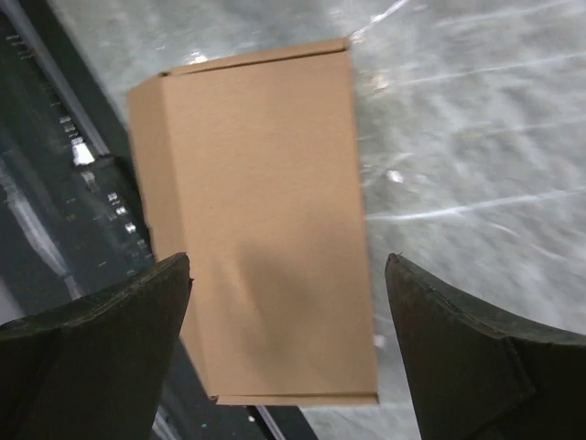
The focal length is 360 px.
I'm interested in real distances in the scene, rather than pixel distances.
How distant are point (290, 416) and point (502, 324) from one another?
217mm

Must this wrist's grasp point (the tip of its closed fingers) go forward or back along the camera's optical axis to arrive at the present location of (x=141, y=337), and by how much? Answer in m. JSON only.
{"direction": "back", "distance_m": 0.044}

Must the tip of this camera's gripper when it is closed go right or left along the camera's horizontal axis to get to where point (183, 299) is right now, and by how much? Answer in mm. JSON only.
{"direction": "left", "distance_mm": 40}

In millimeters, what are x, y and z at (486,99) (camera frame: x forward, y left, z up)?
(205, -107, 68)

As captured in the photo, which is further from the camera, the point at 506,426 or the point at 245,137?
the point at 245,137

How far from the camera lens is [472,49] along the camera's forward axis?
0.20 metres

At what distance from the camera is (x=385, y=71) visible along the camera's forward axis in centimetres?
21.1

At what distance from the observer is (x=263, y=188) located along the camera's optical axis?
0.581ft

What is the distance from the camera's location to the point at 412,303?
0.12 meters

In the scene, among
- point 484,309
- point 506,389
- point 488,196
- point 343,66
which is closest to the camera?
point 506,389

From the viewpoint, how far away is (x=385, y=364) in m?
0.24

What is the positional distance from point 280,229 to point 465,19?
158 millimetres

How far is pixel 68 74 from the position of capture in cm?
24.2

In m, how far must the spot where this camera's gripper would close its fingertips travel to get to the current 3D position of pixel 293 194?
0.04

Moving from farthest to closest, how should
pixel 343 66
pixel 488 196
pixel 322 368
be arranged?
pixel 488 196 > pixel 322 368 > pixel 343 66

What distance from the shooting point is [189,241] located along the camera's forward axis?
186 mm

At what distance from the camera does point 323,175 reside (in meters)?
0.17

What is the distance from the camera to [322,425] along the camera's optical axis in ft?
0.82

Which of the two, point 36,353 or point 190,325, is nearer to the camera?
point 36,353

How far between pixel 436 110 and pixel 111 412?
0.21 metres

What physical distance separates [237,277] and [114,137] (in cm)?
14.0

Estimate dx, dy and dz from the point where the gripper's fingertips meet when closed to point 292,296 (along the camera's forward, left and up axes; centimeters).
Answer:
(3.4, -0.2, -2.1)

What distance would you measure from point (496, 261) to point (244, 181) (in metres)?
0.16

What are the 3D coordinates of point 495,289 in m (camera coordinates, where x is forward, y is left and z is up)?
(0.219, -0.120, -0.044)

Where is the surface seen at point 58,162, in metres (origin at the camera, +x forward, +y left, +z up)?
(0.250, 0.170, 0.039)

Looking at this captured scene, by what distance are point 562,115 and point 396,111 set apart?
0.09 metres

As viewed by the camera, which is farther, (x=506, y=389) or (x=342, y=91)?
(x=342, y=91)
